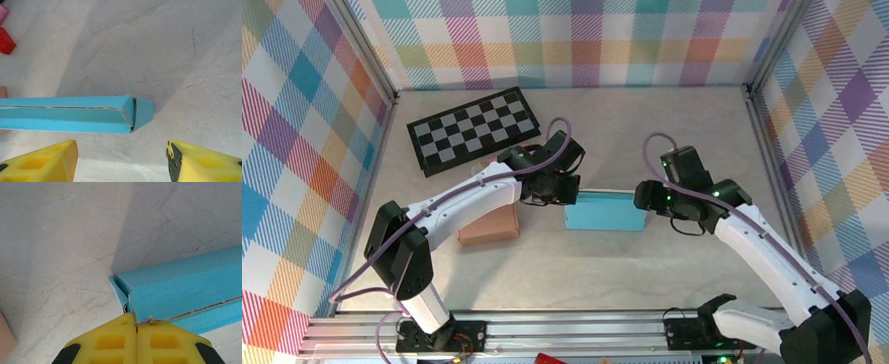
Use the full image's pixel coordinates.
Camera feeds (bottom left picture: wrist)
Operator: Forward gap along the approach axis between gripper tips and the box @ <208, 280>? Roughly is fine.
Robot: 17 mm
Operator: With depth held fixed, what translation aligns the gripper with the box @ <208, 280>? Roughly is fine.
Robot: 40 mm to the right, 15 mm up
